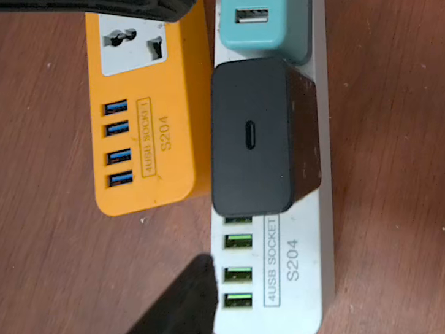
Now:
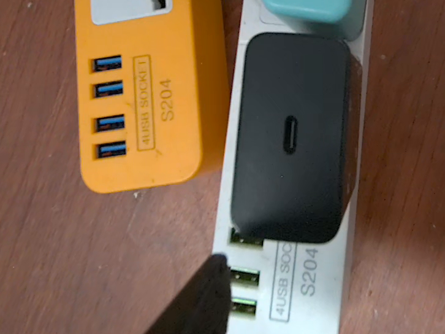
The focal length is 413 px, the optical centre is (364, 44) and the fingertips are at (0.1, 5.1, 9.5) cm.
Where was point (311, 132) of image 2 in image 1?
[266, 131]
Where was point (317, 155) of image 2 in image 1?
[271, 147]
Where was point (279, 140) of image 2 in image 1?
[243, 140]
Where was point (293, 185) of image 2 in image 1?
[255, 172]
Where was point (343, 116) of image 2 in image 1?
[288, 113]
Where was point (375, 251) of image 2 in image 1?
[349, 253]
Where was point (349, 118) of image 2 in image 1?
[293, 115]
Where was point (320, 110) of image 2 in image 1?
[271, 113]
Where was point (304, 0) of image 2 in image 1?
[252, 35]
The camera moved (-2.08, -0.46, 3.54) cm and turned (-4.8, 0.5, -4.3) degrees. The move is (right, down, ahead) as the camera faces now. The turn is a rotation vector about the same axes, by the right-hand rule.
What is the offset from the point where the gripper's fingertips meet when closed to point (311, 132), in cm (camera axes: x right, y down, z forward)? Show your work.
Same point in image 1: (266, 131)
Lens distortion: small
Without the rotation = (266, 131) rotated by (4.8, -0.5, 4.3) degrees = (259, 88)
Parallax in x = 259 - 311 = -52 px
Pixels from centre = 259 - 364 = -105 px
Depth = (focal length * move right - pixels from centre * move ahead) / parallax = (413 * (-2.08) - (-105) * 3.54) / (-52) = (-859.04 - (-371.7)) / (-52) = -487.34 / (-52) = 9.4 cm
Right of the camera = (x - centre x) * depth / focal length = (311 - 364) * 9.4 / 413 = -1.2 cm
Down from the camera = (y - centre y) * depth / focal length = (132 - 44) * 9.4 / 413 = 2.0 cm
Offset = (right, down, depth) - fingertips = (-1.2, 2.0, 9.4) - (0.1, 5.1, 9.5) = (-1.3, -3.1, -0.1) cm
Between the fingers? no
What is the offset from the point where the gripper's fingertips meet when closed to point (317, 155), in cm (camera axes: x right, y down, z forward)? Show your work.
Same point in image 1: (271, 147)
Lens distortion: small
Without the rotation = (271, 147) rotated by (4.8, -0.5, 4.3) degrees = (263, 104)
Parallax in x = 263 - 317 = -54 px
Pixels from centre = 263 - 364 = -101 px
Depth = (focal length * move right - pixels from centre * move ahead) / parallax = (413 * (-2.08) - (-101) * 3.54) / (-54) = (-859.04 - (-357.54)) / (-54) = -501.5 / (-54) = 9.3 cm
Right of the camera ≈ -1.1 cm
Down from the camera ≈ 2.3 cm
Offset = (right, down, depth) - fingertips = (-1.1, 2.3, 9.3) - (0.1, 5.1, 9.5) = (-1.2, -2.8, -0.2) cm
Between the fingers? no
